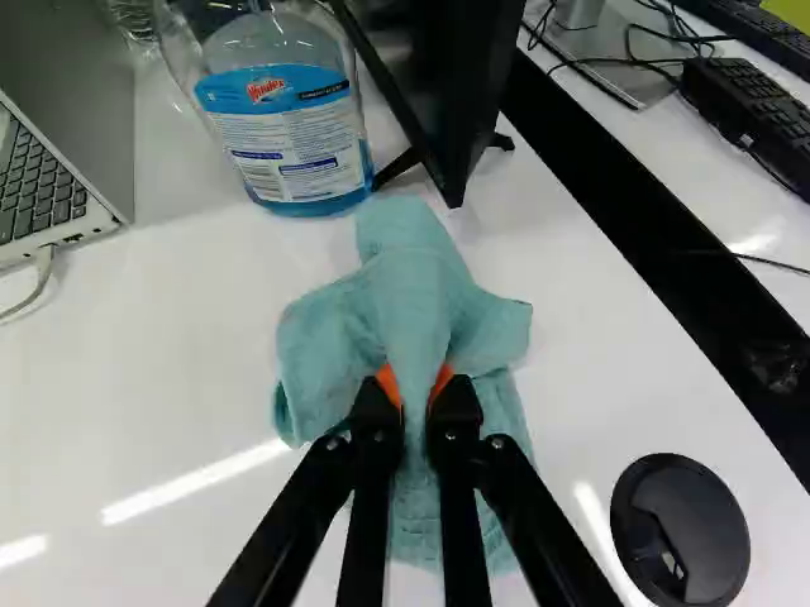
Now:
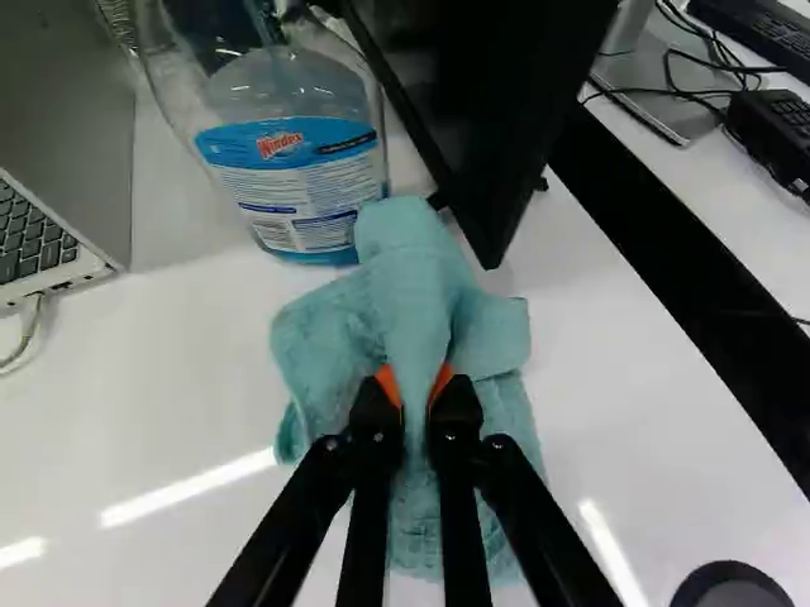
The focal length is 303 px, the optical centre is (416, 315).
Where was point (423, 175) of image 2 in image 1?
[399, 137]
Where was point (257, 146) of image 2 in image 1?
[247, 91]
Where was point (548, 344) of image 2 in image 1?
[510, 278]
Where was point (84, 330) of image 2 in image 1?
[94, 276]
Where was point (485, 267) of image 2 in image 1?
[449, 205]
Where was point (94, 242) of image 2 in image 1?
[103, 194]
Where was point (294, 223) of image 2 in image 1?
[280, 169]
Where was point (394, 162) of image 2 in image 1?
[371, 126]
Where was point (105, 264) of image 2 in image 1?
[113, 218]
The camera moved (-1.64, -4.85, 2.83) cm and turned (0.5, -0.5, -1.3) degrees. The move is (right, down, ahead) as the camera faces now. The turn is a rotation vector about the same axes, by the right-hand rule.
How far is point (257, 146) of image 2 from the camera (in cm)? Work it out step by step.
Match in image 1: (247, 91)
Lens distortion: small
Without the rotation = (247, 91) rotated by (-0.5, 0.5, 1.3) degrees = (257, 92)
Parallax in y = 92 - 146 = -54 px
Pixels from centre = 92 - 315 = -223 px
Depth = (focal length × move down - pixels from centre × move ahead) / parallax = (303 × (-4.85) - (-223) × 2.83) / (-54) = (-1469.55 - (-631.09)) / (-54) = -838.46 / (-54) = 15.5 cm
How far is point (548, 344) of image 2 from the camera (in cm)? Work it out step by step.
Match in image 1: (510, 278)
Lens distortion: small
Without the rotation = (510, 278) rotated by (-0.5, 0.5, 1.3) degrees = (514, 283)
Parallax in y = 283 - 344 = -61 px
Pixels from centre = 283 - 315 = -32 px
Depth = (focal length × move down - pixels from centre × move ahead) / parallax = (303 × (-4.85) - (-32) × 2.83) / (-61) = (-1469.55 - (-90.56)) / (-61) = -1378.99 / (-61) = 22.6 cm
